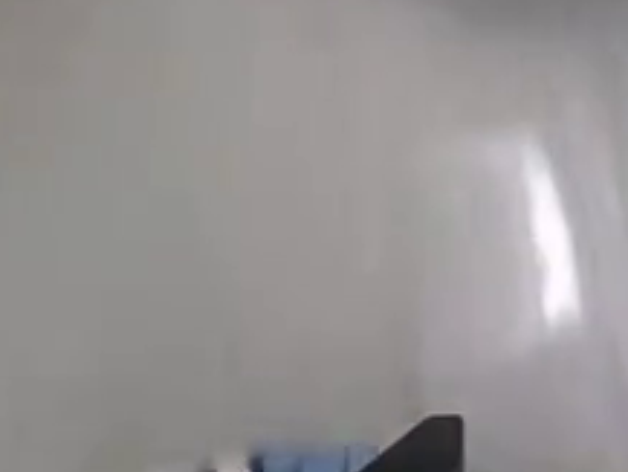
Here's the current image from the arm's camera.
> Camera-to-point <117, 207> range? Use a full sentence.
From the lens, point <117, 207> is about 21.9 centimetres away.
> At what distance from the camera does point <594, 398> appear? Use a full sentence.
The distance from the camera to point <594, 398> comes out to 20.7 centimetres.
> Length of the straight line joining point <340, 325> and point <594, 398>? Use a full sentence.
Going straight from point <340, 325> to point <594, 398> covers 6.1 centimetres.
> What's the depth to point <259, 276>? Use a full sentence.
From the look of it, point <259, 276> is 21.5 centimetres from the camera.
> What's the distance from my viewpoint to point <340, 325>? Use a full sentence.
From the lens, point <340, 325> is about 21.3 centimetres away.
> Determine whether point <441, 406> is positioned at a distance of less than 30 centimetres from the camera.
yes
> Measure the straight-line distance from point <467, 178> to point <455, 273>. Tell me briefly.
Straight-line distance, point <467, 178> to point <455, 273>: 2.3 centimetres.
